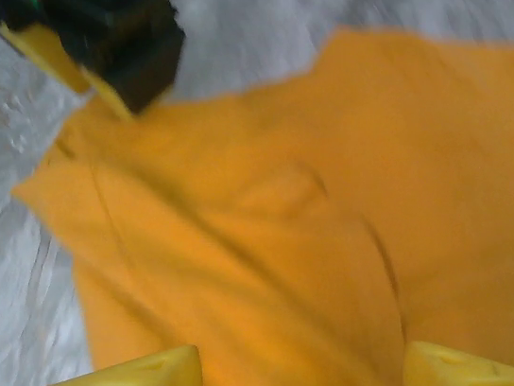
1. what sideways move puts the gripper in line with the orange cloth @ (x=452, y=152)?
About 103 millimeters to the right.
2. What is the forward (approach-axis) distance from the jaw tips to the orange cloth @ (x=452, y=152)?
It's 174 millimeters.
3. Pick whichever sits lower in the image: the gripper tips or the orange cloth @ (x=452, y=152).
In the image, the gripper tips appear lower than the orange cloth @ (x=452, y=152).
